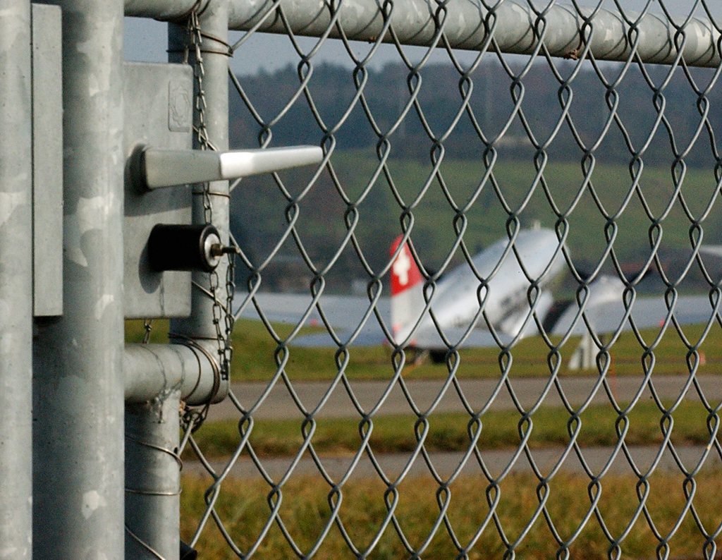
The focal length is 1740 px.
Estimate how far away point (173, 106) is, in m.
1.156
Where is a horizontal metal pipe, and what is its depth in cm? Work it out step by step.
Position in the image: (173, 373)
Opposite edges: (123, 369), (228, 381)
Span in pixels = √((228 - 123)² + (381 - 369)²) = 106 px
True span ≈ 7.1 cm
Depth = focal length × true span / span in pixels = 1740 × 7.1 / 106 = 116.5 cm
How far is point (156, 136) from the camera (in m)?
1.139
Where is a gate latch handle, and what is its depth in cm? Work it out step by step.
Position in the image: (213, 165)
Opposite edges: (130, 171), (323, 156)
Span in pixels = √((323 - 130)² + (171 - 156)²) = 194 px
True span ≈ 12.2 cm
Depth = focal length × true span / span in pixels = 1740 × 12.2 / 194 = 109.4 cm
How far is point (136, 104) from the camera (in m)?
1.132
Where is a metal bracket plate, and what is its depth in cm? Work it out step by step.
Position in the image: (147, 209)
Opposite edges: (149, 318), (158, 64)
Span in pixels = √((158 - 149)² + (318 - 64)²) = 254 px
True span ≈ 16.6 cm
Depth = focal length × true span / span in pixels = 1740 × 16.6 / 254 = 113.7 cm
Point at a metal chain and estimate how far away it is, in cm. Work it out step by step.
Position in the image: (207, 213)
Opposite edges: (196, 8), (199, 427)
Span in pixels = √((199 - 196)² + (427 - 8)²) = 419 px
True span ≈ 29.4 cm
Depth = focal length × true span / span in pixels = 1740 × 29.4 / 419 = 122.1 cm
